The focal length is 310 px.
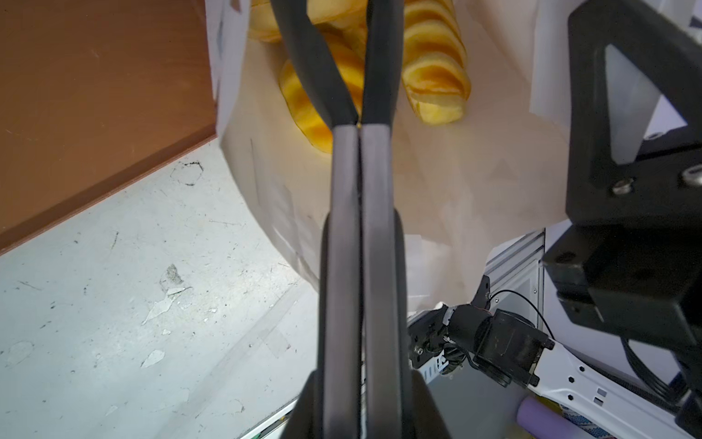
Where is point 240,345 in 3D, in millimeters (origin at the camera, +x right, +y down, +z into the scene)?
(-112, 120, 327)

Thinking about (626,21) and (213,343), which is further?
(213,343)

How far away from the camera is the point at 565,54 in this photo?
4.71 inches

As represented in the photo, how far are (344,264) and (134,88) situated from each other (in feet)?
0.819

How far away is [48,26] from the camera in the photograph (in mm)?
211

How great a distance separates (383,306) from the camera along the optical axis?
0.078 metres

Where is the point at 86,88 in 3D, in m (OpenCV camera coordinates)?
(-0.186, -0.086, 0.227)

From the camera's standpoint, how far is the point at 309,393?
8.2 centimetres

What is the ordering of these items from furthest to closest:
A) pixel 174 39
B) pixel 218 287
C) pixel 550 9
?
pixel 218 287 > pixel 174 39 > pixel 550 9

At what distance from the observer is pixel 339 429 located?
7.0 cm

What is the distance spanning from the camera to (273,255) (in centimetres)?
33.0

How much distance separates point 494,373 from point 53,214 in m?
0.478

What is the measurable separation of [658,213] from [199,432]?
0.391 meters

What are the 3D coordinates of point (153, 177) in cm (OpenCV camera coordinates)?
(-16.0, -3.3, 26.1)

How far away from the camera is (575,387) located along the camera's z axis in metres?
0.359

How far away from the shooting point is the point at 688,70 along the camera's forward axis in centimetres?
8.7

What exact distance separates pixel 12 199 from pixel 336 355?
0.267 m

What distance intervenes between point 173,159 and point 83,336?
0.147 m

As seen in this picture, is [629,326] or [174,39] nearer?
[629,326]

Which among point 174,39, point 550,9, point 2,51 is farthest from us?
point 174,39

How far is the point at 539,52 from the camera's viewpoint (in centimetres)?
12.7

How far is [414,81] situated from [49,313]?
0.302 metres

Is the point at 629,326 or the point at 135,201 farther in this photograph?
the point at 135,201
